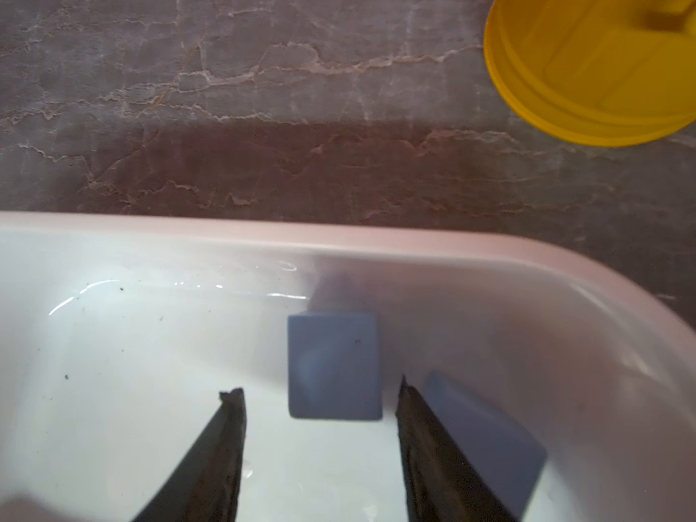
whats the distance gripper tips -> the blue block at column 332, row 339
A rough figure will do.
Distance is 2 cm.
